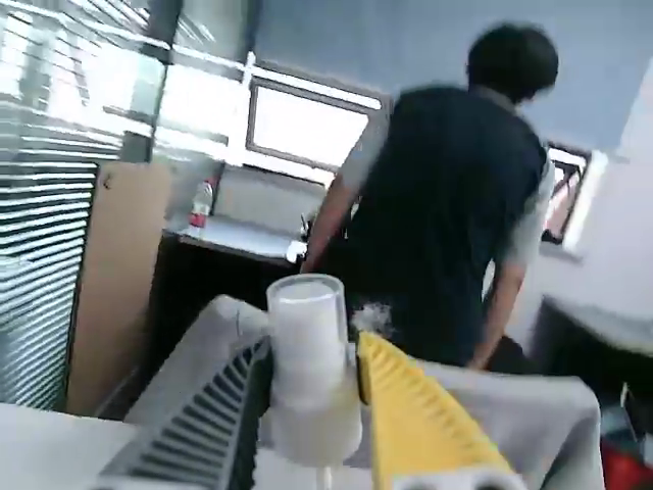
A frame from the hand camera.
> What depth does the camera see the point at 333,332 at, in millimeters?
113
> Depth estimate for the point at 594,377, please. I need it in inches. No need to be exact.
87
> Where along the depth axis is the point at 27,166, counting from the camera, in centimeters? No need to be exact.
77
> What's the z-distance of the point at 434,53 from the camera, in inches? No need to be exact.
90
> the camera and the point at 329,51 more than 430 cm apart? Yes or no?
No
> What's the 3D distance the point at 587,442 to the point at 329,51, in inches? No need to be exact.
83
